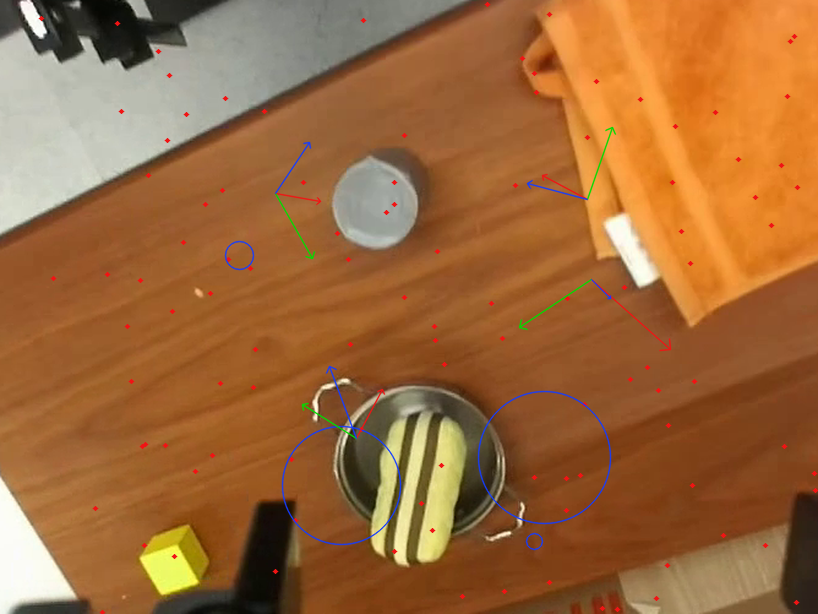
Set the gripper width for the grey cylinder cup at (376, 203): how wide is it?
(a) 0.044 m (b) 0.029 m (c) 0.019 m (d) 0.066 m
a
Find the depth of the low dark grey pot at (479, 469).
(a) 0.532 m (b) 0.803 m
a
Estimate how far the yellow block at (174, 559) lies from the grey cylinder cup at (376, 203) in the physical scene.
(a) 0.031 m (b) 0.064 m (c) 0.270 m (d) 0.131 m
c
